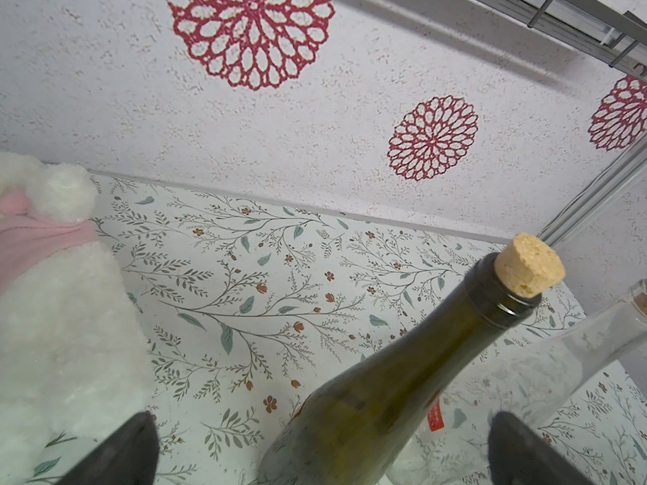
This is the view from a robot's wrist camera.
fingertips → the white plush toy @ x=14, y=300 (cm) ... 32.5
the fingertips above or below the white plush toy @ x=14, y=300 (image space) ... below
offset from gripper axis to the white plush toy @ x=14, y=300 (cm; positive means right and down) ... [-26.0, 9.2]
